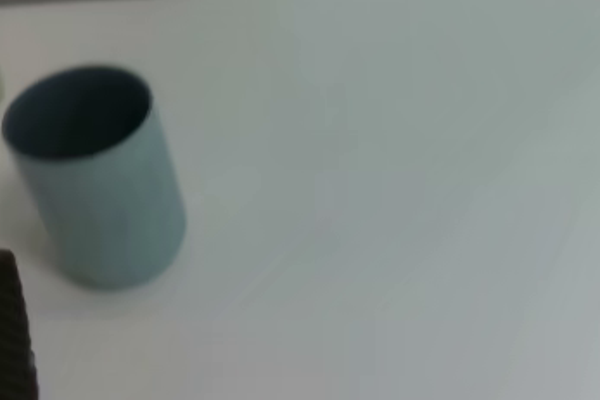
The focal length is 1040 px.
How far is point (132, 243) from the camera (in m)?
0.511
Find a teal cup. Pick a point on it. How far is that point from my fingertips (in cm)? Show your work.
Where the fingertips would meet: pixel (461, 344), depth ≈ 12.0 cm
Teal cup: pixel (82, 130), depth ≈ 53.5 cm
Ahead = object depth - fingertip depth = 53.5 - 12.0 = 41.5 cm
Right of the fingertips ≈ -17.8 cm
Down from the fingertips ≈ -0.3 cm
Total distance = sqrt(ahead^2 + right^2 + down^2) = sqrt(41.5^2 + (-17.8)^2 + (-0.3)^2) = 45.2 cm
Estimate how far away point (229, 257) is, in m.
0.542
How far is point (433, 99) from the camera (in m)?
0.633
